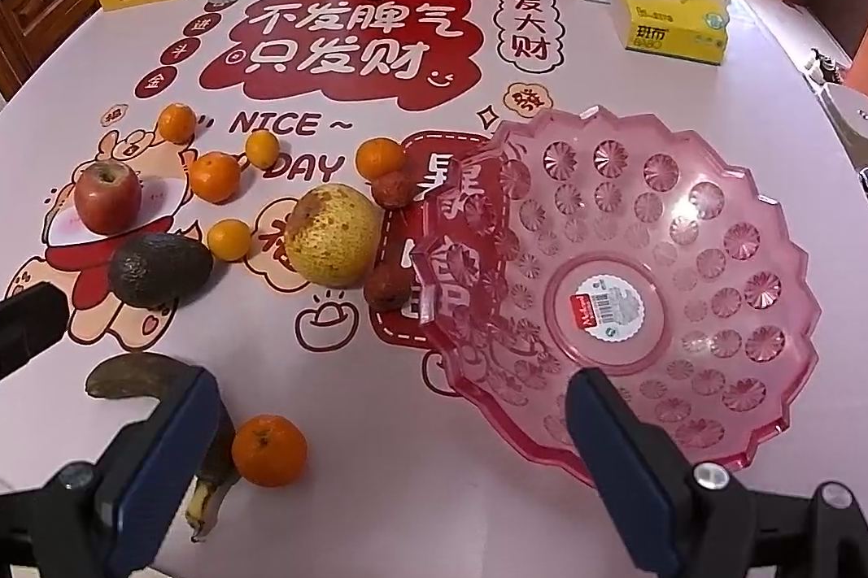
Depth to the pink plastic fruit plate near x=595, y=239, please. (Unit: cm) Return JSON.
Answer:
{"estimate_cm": 35.2}
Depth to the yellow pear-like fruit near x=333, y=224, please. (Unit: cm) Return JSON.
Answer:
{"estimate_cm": 31.9}
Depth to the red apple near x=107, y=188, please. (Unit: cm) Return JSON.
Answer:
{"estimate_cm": 36.8}
